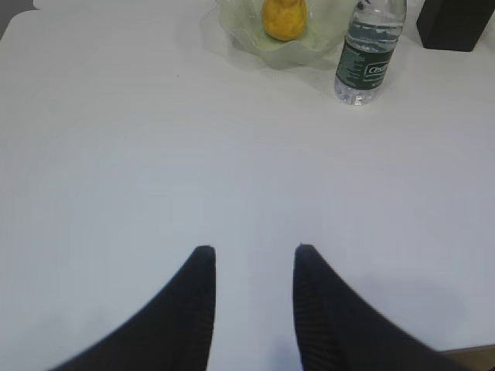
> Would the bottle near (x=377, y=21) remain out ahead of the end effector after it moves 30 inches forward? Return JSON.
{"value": false}
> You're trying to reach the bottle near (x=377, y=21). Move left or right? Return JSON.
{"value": "right"}
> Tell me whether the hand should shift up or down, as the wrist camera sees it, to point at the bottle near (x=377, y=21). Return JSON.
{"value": "up"}
